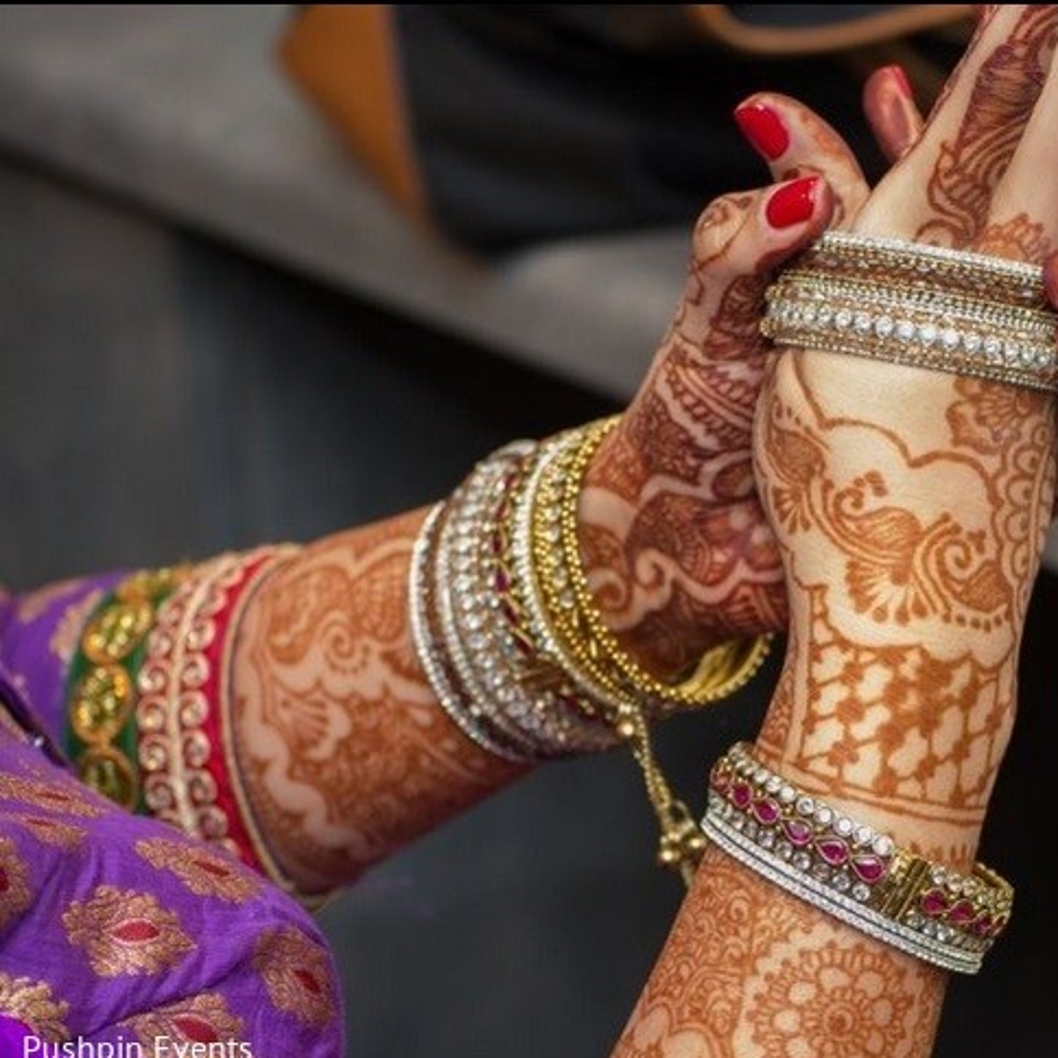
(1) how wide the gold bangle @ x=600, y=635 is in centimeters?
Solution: 6.0 centimetres
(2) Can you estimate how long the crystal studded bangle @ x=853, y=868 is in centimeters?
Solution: 6.0 centimetres
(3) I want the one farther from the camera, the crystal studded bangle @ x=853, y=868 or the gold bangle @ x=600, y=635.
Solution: The gold bangle
